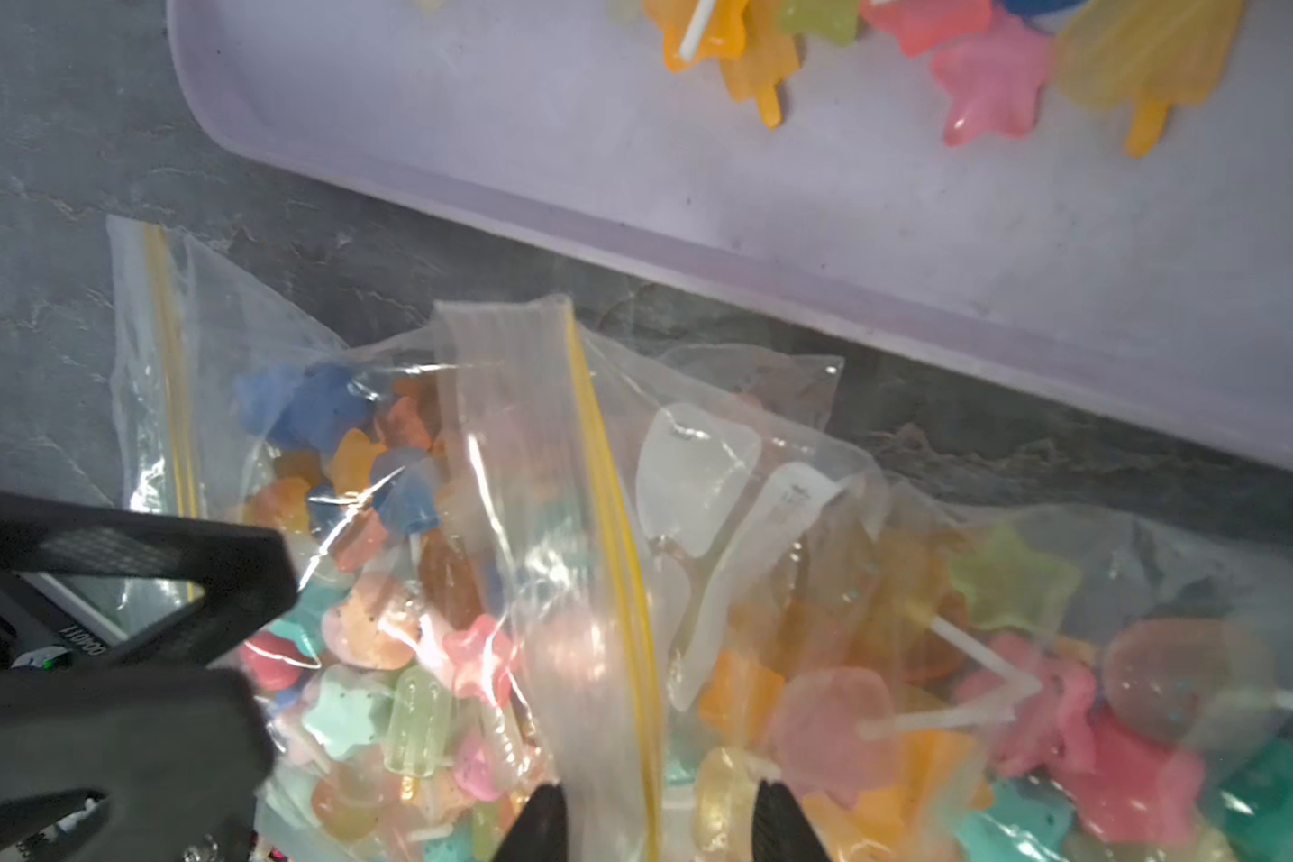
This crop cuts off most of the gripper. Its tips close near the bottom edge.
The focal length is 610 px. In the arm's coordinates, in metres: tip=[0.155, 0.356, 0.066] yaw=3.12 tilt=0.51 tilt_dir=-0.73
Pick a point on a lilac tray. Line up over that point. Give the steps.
Lilac tray: at (1259, 288)
Going straight down, the gripper lands at: (710, 735)
Offset right in the image ≈ 0.083 m
Offset up in the image ≈ 0.079 m
Image right, in the arm's axes = (cos(yaw), sin(yaw)) = (cos(3.12), sin(3.12)) = (-1.000, 0.022)
Image up, in the arm's axes = (-sin(yaw), cos(yaw)) = (-0.022, -1.000)
Move = offset right × image right + offset up × image up = 0.083 × (-1.000, 0.022) + 0.079 × (-0.022, -1.000) = (-0.085, -0.077) m
Goal = tip + move = (0.155, 0.356) + (-0.085, -0.077) = (0.070, 0.279) m
Length of the move = √((-0.085)² + (-0.077)²) = 0.115 m
Lined up before the move (within 0.02 m)? 0.115 ≥ 0.02, so no
